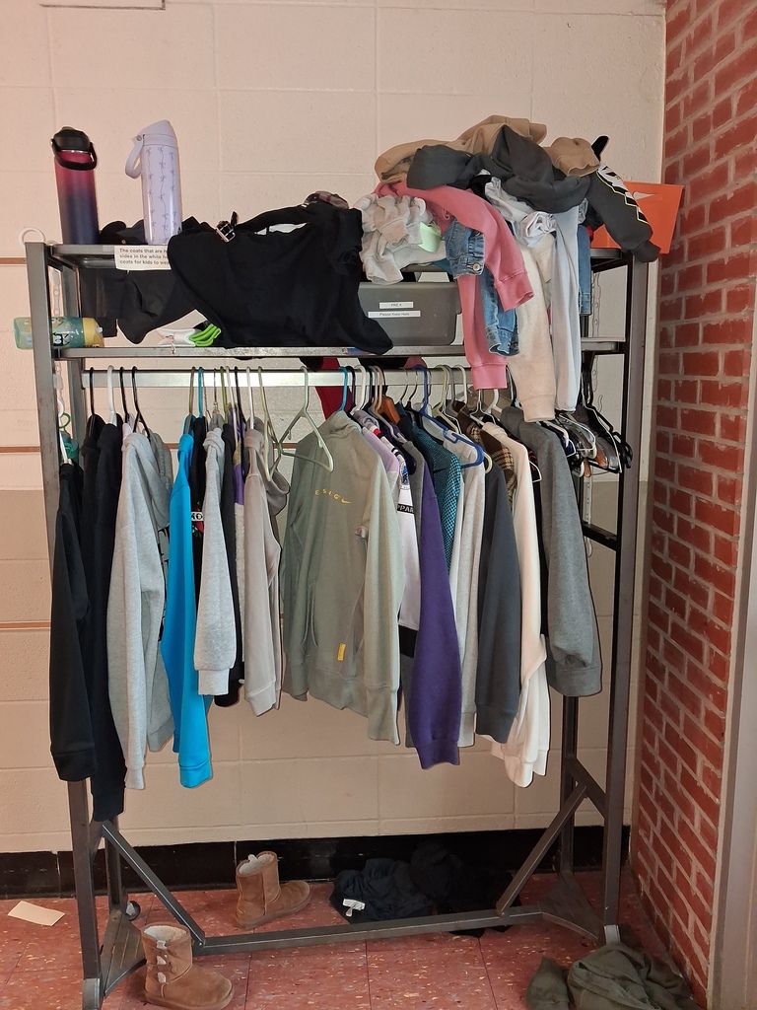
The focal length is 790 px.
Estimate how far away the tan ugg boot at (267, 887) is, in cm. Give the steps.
Opposite edges: (264, 851), (264, 924)
True size: about 20.9 cm
Size in pixels = 924 - 851 = 73 px
Depth = focal length * true size / size in pixels = 790 * 20.9 / 73 = 226.2 cm
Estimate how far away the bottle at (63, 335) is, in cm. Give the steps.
Opposite edges: (13, 334), (102, 333)
True size: about 19.8 cm
Size in pixels = sqrt((102 - 13)^2 + (334 - 333)^2) = 89 px
Depth = focal length * true size / size in pixels = 790 * 19.8 / 89 = 175.8 cm
